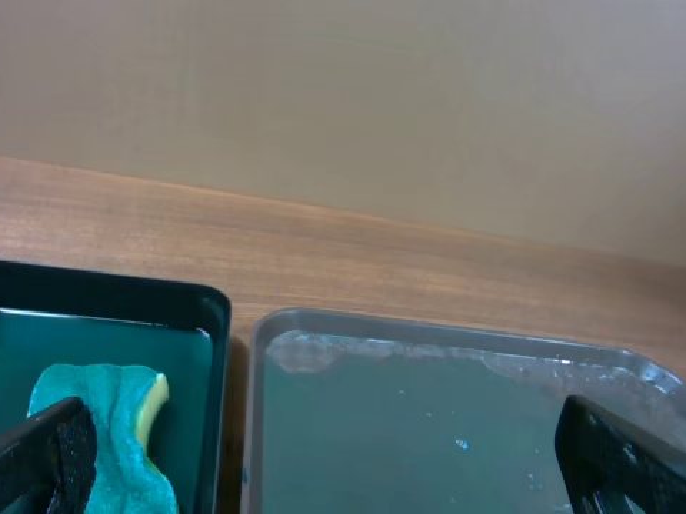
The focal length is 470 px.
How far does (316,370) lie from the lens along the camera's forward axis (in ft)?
1.151

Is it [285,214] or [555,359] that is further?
[285,214]

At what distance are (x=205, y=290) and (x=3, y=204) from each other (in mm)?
268

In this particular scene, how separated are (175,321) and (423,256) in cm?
32.4

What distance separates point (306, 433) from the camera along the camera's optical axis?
0.980ft

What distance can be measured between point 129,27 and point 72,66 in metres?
0.078

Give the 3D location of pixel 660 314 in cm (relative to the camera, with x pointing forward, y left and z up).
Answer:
(59.5, -40.1, -7.3)

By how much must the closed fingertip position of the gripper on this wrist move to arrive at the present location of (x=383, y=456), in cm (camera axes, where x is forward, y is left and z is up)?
(20.4, -3.1, -9.4)

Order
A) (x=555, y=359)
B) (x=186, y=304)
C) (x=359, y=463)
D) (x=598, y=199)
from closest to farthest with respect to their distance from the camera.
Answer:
(x=359, y=463)
(x=186, y=304)
(x=555, y=359)
(x=598, y=199)

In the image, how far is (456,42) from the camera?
1.775 feet

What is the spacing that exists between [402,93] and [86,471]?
1.782 ft

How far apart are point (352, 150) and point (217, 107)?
0.562 feet

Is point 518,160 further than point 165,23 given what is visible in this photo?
Yes

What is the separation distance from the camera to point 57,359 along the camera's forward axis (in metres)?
0.297

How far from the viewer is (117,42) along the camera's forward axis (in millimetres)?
485

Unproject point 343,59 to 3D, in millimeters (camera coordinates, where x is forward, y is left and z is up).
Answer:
(531, 0, 227)

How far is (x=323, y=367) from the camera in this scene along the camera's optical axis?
1.169 feet

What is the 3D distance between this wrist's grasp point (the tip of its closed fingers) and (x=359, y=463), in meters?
0.217

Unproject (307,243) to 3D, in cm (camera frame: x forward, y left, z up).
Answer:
(53.0, 4.0, 1.5)

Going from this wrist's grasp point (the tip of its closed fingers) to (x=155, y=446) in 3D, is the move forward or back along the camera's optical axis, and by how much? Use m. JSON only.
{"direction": "forward", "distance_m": 0.168}

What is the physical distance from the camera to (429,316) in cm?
46.2

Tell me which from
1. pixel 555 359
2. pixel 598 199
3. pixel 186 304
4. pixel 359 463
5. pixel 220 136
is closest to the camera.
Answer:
pixel 359 463

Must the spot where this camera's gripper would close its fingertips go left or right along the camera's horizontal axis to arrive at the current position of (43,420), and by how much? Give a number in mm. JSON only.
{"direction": "left", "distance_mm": 48}

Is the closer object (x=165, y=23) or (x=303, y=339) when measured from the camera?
(x=303, y=339)

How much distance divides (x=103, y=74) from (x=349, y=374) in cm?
42.2

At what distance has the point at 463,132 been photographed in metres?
0.601

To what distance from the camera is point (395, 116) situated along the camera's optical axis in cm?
57.6
